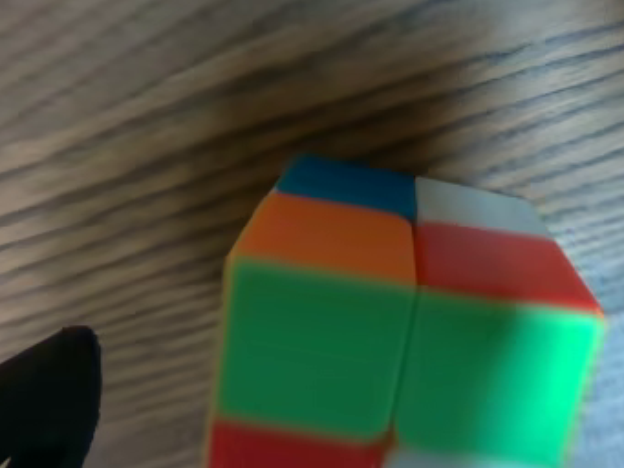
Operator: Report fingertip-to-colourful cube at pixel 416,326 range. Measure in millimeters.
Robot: Around 23mm to the colourful cube at pixel 416,326.
